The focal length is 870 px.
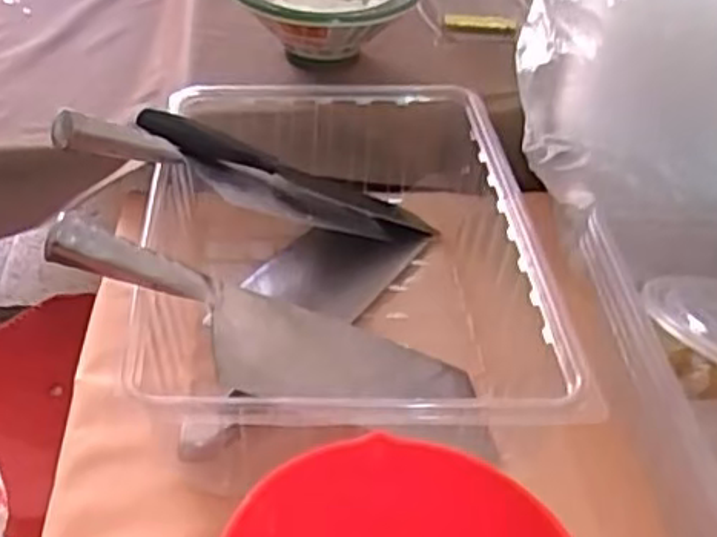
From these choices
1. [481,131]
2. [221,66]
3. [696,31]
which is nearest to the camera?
[696,31]

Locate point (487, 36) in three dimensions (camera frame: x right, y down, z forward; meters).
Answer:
(0.139, -0.256, 0.978)

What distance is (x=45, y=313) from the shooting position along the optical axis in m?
1.052

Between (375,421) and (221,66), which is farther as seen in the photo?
(221,66)

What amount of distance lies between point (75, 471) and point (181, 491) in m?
0.080

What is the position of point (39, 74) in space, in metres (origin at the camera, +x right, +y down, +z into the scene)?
(-0.392, -0.240, 1.028)

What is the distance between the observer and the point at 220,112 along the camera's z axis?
0.813m

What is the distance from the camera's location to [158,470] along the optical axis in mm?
569

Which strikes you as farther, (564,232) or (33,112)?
(33,112)

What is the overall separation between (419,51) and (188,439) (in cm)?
56.3

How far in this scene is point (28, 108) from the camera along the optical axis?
95.9cm

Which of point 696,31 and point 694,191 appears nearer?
point 696,31

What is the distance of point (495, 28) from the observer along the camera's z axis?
974 millimetres

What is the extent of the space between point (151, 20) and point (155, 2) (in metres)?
0.052

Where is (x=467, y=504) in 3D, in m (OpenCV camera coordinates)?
(0.058, 0.128, 0.493)

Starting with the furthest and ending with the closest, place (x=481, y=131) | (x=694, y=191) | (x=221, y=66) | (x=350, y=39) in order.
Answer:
(x=221, y=66)
(x=350, y=39)
(x=481, y=131)
(x=694, y=191)

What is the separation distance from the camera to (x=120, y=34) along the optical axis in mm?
1131

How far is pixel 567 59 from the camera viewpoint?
661mm

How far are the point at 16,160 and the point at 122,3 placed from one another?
0.405 meters

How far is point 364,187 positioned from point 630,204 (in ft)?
0.873

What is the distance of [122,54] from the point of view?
1089 mm

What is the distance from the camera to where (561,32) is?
683 millimetres

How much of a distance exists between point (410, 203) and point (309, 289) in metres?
0.164
